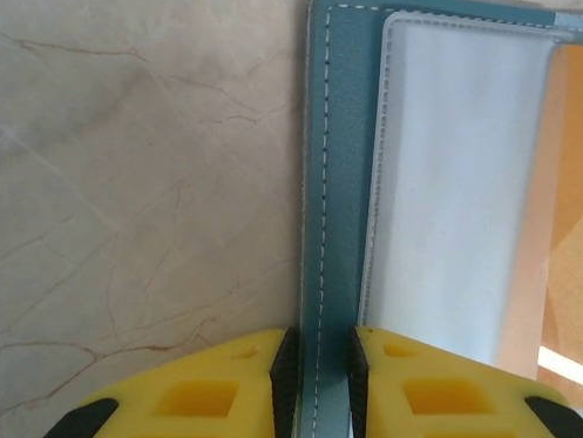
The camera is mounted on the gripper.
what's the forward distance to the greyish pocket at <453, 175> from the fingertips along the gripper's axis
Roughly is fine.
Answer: 0.02 metres
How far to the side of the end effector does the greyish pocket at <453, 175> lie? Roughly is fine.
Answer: Right by 0.03 metres
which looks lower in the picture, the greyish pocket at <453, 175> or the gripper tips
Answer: The gripper tips
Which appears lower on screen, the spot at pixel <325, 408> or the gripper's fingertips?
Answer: The spot at pixel <325, 408>
